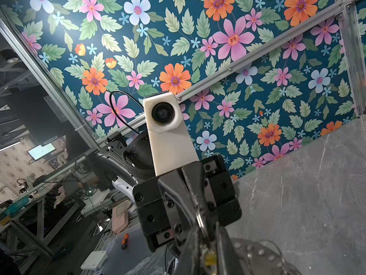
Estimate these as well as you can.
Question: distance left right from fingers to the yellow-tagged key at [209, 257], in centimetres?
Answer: right 0.2

